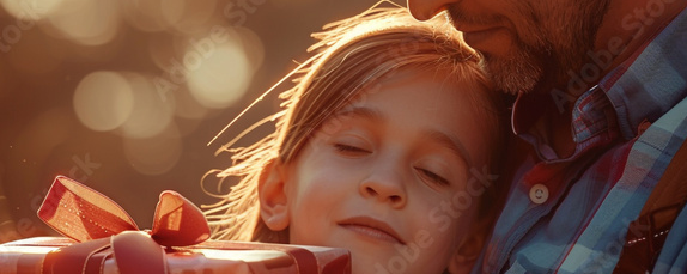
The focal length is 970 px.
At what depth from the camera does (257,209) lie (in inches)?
115

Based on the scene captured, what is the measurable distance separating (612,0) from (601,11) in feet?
0.12

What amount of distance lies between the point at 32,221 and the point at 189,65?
1.80 meters

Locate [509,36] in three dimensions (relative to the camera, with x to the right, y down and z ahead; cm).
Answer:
(41, -25, 240)

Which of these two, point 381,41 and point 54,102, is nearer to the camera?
point 381,41

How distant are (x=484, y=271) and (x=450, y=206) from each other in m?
0.19

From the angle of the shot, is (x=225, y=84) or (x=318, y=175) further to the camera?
(x=225, y=84)

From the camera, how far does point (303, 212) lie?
2534mm

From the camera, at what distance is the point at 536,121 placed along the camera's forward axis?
261cm

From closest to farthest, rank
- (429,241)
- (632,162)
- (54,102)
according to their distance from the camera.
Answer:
1. (632,162)
2. (429,241)
3. (54,102)

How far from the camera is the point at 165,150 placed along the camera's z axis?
409 inches

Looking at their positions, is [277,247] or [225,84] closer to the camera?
[277,247]

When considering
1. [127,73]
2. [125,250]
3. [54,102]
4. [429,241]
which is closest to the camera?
[125,250]

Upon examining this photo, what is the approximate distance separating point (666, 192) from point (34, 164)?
21.3ft

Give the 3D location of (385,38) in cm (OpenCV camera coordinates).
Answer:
(12, -28, 277)

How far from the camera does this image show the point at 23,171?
7208mm

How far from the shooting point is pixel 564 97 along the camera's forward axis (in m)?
2.58

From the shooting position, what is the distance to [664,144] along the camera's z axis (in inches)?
81.2

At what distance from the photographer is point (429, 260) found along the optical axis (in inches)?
98.6

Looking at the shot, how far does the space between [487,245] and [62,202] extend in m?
1.05

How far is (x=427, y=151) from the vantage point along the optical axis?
2519 mm

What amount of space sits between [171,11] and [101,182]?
149 inches

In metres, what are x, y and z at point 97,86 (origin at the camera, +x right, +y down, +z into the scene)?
(-2.74, -0.56, 10.65)
